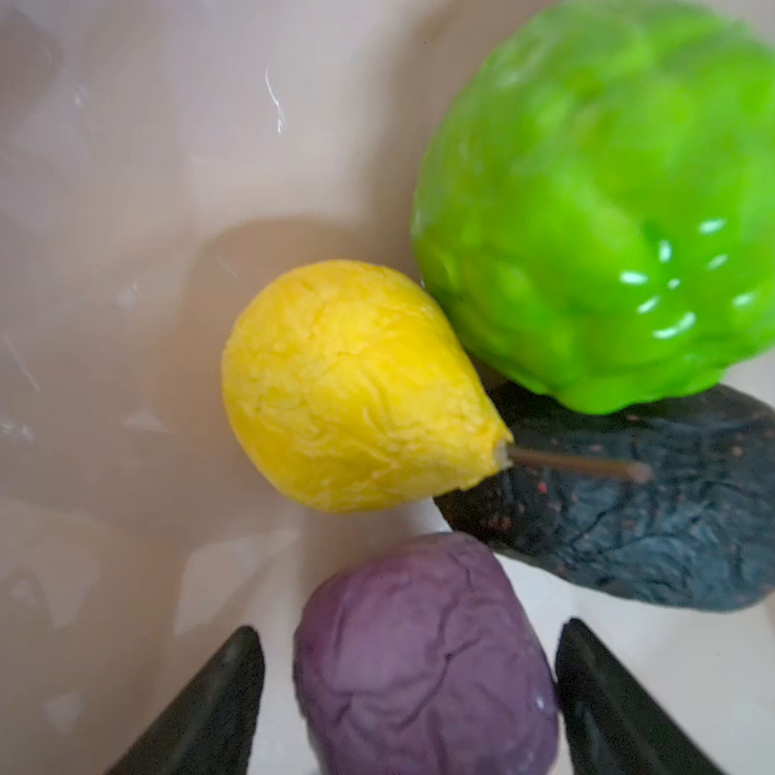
To line the gripper up with the small purple plastic fruit @ x=425, y=670, it needs to move 0.3 cm right.
The small purple plastic fruit @ x=425, y=670 has a depth from the camera of 7.5 cm.
